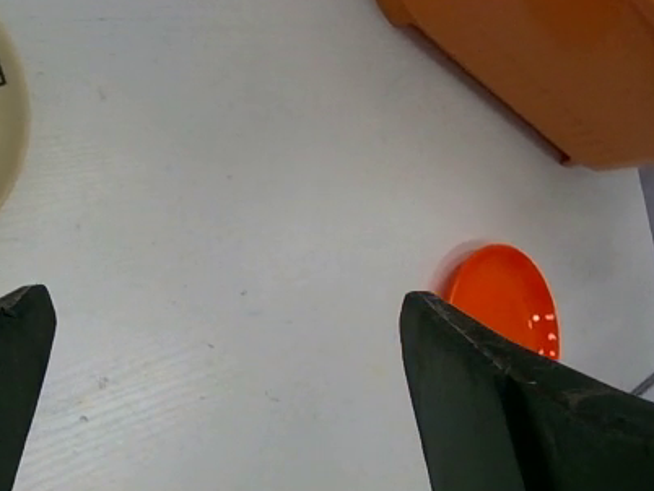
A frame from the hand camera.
Please tell me the depth of pixel <498, 160> as seen from the camera. (in inches) Just the number. Answer: 22.2
Can you estimate how far pixel <589, 312> is from pixel <573, 470>? (in inches) Just the number. Answer: 24.1
Which sits closer to the camera, pixel <633, 191> or pixel <49, 428>, in this frame? Answer: pixel <49, 428>
what is distance of pixel <573, 470> to the camera
(in inches) Just the number. Answer: 2.9
Camera distance of pixel <589, 312>? (in inches) Just the number. Answer: 25.3
farther from camera: pixel <483, 155> or pixel <279, 475>? Answer: pixel <483, 155>
So how far is pixel <49, 428> from pixel <498, 160>? (in inches) Just the number. Answer: 16.5
